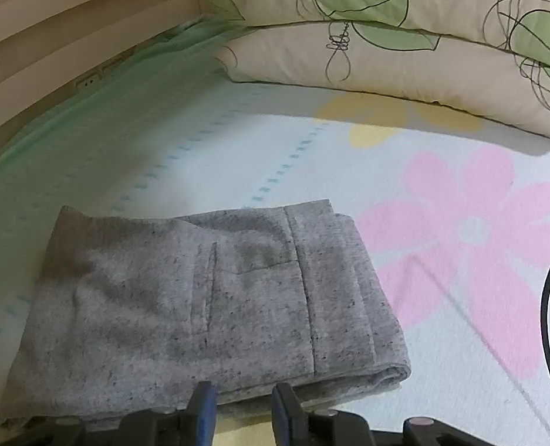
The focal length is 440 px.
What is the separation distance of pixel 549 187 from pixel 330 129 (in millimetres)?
326

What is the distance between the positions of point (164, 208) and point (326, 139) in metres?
0.248

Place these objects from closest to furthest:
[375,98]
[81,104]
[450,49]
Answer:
[450,49], [375,98], [81,104]

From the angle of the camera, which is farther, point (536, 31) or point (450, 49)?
point (450, 49)

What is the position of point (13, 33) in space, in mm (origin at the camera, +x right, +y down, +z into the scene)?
(-500, -402, 697)

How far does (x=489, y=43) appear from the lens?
52.0 centimetres

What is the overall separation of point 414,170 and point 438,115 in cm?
16.0

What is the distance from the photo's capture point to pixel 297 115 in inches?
27.10

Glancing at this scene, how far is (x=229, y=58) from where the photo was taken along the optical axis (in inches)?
29.94

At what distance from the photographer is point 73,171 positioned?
66.4 centimetres

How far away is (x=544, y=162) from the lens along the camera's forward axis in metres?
0.544

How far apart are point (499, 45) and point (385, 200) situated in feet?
0.944

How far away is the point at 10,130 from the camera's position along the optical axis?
31.16 inches

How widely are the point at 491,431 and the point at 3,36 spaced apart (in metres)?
0.964

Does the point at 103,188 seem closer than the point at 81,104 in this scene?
Yes

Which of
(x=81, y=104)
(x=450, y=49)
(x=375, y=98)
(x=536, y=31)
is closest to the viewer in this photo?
(x=536, y=31)

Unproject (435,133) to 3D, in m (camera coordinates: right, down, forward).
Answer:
(0.236, -0.138, 0.610)

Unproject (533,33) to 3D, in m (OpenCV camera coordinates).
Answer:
(0.344, -0.268, 0.472)

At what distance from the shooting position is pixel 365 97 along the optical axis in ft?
2.324

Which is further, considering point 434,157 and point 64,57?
point 64,57

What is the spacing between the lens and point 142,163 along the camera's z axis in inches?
25.29

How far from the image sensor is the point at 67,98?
0.877 m

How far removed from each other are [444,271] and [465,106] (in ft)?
1.016
